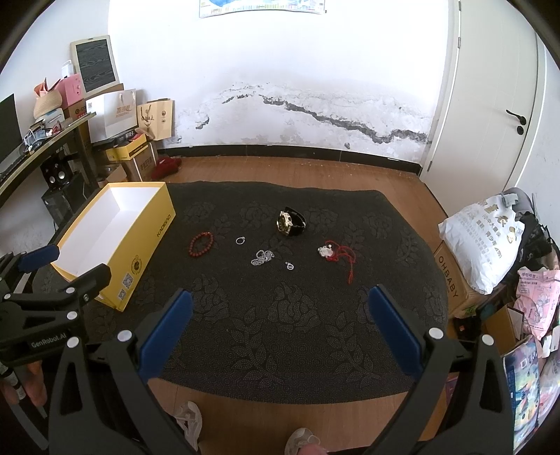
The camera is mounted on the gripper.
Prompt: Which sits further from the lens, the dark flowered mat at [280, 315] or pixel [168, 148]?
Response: Pixel [168, 148]

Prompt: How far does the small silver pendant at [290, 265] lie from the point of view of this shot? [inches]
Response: 17 inches

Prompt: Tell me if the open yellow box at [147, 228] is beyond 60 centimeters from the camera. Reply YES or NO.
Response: NO

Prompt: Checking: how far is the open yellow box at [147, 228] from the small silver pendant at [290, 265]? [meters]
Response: 0.33 meters

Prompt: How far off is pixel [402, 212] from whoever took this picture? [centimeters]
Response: 131 centimeters

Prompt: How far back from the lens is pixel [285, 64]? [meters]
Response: 1.22 meters

